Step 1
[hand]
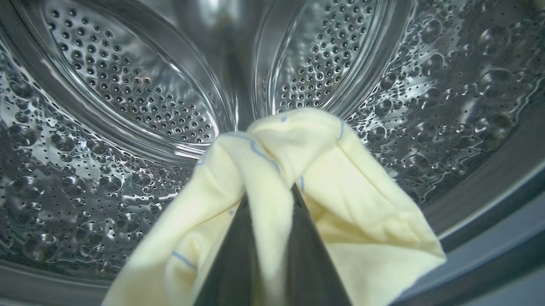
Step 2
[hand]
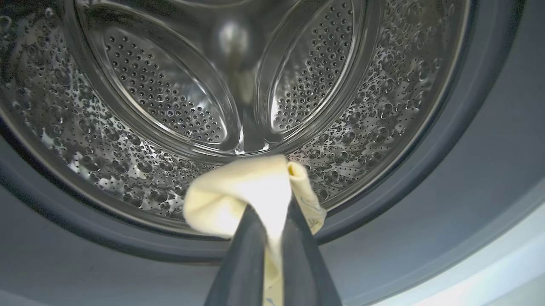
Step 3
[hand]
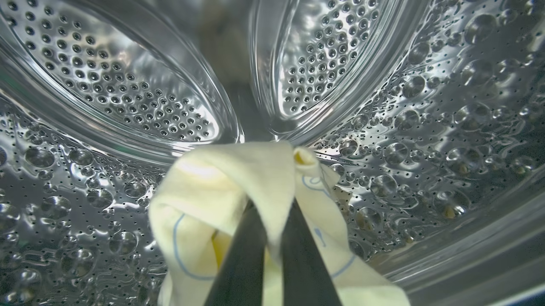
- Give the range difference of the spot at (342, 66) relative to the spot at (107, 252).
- ~3.7 in
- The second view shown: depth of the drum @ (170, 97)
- ~15.6 in
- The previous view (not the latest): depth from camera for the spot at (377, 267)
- ~6.2 in
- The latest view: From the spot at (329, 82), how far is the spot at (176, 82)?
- ~8.5 in
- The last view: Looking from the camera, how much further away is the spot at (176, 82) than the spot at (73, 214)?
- ~2.5 in
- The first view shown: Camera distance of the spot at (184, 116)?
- ~13.8 in
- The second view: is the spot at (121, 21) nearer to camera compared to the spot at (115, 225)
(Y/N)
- N
